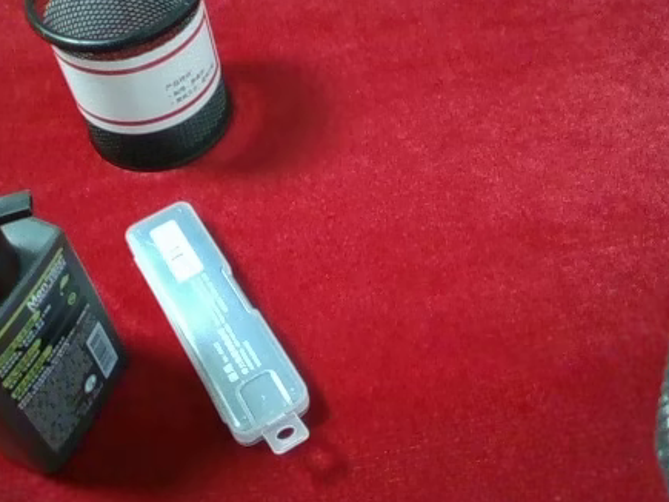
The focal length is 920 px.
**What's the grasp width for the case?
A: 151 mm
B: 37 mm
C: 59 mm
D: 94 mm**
B

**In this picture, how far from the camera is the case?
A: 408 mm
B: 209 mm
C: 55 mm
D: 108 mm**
A

